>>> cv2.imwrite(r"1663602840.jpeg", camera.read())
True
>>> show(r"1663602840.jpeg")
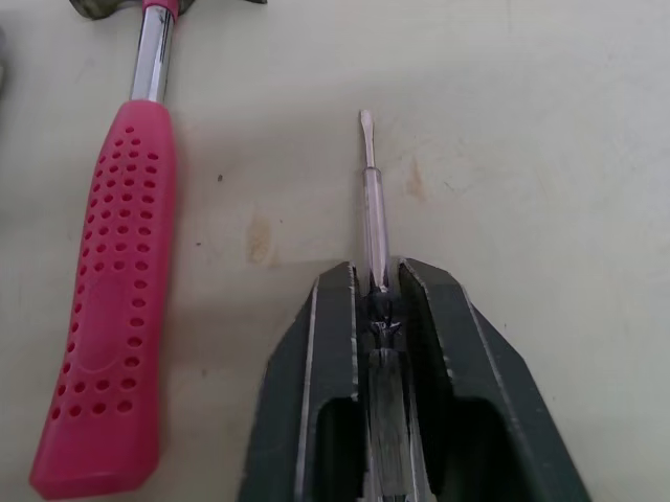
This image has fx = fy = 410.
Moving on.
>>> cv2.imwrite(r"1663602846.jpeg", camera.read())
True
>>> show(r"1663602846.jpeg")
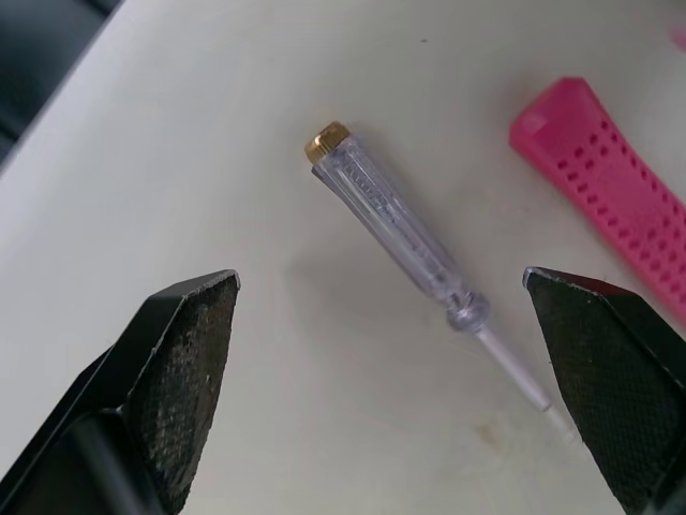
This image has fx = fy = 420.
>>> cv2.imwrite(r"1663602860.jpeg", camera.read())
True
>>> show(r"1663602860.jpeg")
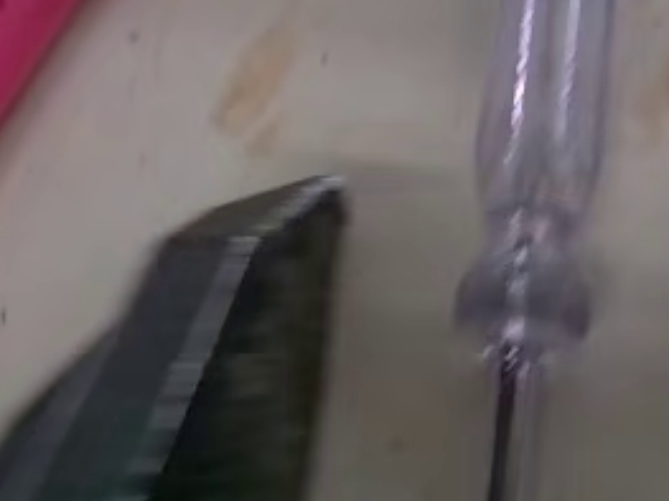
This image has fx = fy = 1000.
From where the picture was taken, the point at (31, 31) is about five inches away.
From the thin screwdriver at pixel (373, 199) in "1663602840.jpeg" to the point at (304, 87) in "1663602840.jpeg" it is two inches.
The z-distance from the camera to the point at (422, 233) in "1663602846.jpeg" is five inches.
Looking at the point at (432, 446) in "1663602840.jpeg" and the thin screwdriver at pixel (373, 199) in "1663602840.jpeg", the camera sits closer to the point at (432, 446) in "1663602840.jpeg".
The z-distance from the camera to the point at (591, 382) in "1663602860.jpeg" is four inches.
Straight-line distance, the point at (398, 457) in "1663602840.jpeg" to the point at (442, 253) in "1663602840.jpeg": two inches.
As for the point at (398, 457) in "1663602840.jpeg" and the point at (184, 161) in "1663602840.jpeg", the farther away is the point at (184, 161) in "1663602840.jpeg".
